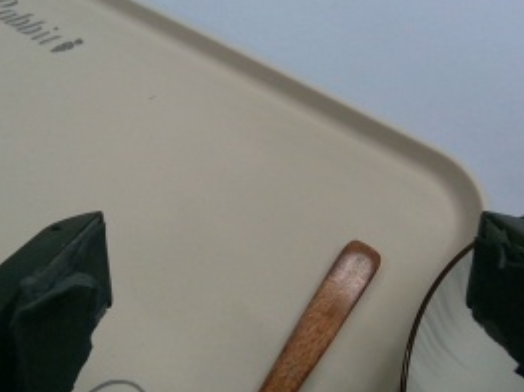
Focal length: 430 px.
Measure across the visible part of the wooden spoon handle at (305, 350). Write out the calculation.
Real span ≈ 1.2 cm
Endpoints: (288, 340), (317, 358)
Span in the image = sqrt((317 - 288)^2 + (358 - 340)^2) = 34 px
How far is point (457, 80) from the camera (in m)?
0.249
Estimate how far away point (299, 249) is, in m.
0.189
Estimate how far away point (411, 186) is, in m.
0.205
